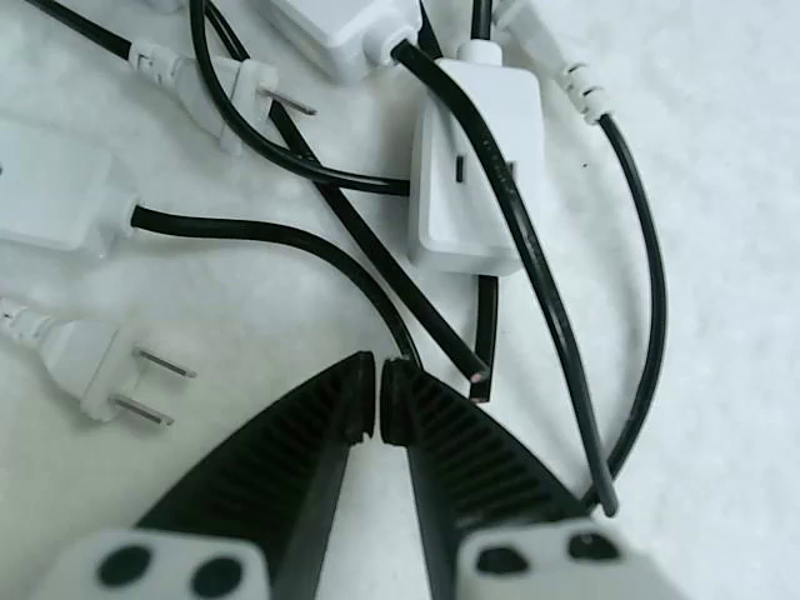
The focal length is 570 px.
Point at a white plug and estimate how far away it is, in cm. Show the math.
Position in the image: (93, 359)
Endpoints: (80, 408), (101, 323)
Size in the image = √((101 − 80)² + (408 − 323)²) = 88 px
Physical size ≈ 2.1 cm
Distance from the camera = focal length × physical size ÷ size in the image = 570 × 2.1 ÷ 88 = 13.6 cm
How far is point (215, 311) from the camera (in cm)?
14.7
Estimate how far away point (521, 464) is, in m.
0.09
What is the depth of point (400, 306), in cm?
14.7
